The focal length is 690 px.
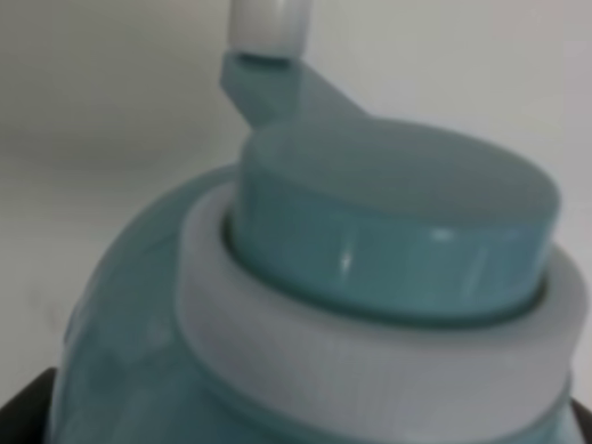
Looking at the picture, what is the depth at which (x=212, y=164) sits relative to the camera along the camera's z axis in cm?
22.6

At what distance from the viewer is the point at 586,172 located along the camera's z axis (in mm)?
233

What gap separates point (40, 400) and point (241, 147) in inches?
5.30

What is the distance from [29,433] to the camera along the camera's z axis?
93 millimetres

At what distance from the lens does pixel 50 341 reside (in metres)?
0.236

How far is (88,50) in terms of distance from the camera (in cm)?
21.7

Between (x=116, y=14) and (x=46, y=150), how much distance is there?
0.159 ft

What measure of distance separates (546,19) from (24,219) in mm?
178

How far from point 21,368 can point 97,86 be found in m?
0.100

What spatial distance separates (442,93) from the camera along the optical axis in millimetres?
225

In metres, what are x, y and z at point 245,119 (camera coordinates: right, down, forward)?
(-0.016, -0.032, 0.220)

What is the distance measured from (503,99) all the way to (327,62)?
0.057 m

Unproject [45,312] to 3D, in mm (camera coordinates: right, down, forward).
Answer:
(-85, 31, 234)

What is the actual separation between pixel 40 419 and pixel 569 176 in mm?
190

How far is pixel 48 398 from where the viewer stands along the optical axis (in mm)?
101

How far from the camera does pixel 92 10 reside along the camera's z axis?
214 millimetres

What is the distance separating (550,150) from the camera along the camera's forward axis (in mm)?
230

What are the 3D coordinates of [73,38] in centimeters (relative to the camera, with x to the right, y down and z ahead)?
(-6.9, -5.7, 21.6)
